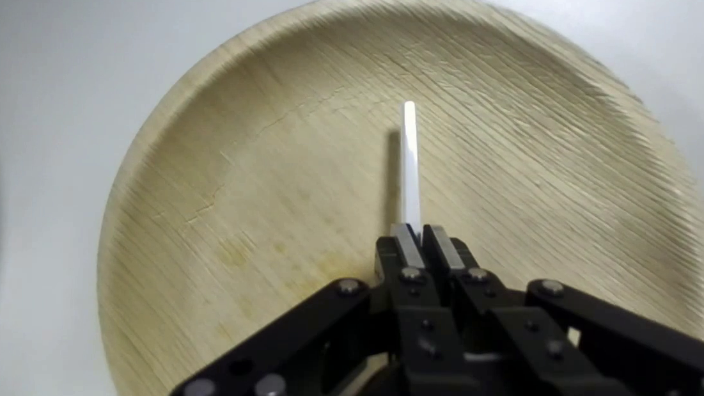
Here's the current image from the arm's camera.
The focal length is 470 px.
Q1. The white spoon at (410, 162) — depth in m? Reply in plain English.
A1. Maybe 0.193 metres.

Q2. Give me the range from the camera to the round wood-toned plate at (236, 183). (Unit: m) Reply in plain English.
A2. Looks like 0.208 metres.

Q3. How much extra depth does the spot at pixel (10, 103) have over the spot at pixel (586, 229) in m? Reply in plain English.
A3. It's 0.038 metres deeper.

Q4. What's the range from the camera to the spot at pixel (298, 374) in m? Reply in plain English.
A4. 0.096 metres.

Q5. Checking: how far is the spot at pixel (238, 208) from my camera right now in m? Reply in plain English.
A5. The camera is 0.210 metres from the spot at pixel (238, 208).

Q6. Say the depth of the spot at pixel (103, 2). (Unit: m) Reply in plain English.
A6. About 0.233 metres.

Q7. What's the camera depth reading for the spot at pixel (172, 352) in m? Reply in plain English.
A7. Roughly 0.208 metres.

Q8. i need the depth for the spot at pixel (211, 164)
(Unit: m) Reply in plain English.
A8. Close to 0.203 metres.

